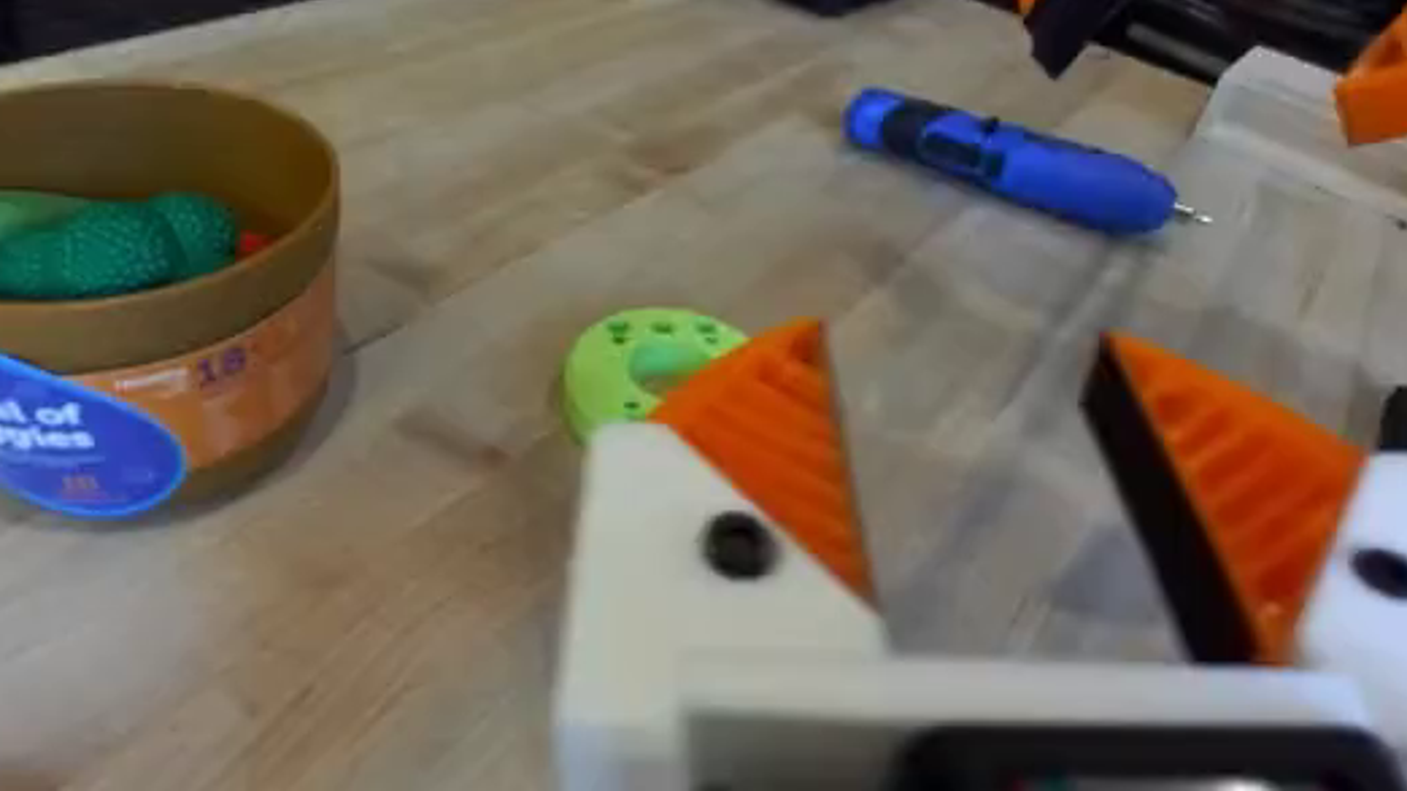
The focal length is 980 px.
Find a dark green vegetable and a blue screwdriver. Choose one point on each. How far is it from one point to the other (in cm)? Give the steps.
Dark green vegetable: pixel (117, 247), depth ≈ 28.4 cm
Blue screwdriver: pixel (1016, 160), depth ≈ 60.6 cm
Gap across the image ≈ 36.3 cm
Depth gap = 60.6 - 28.4 = 32.2 cm
Straight-line distance = sqrt(gap across the image^2 + depth gap^2) = sqrt(36.3^2 + 32.2^2) = 48.5 cm
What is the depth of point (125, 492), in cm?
31.4
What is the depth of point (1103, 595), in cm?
37.8
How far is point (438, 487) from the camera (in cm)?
36.5
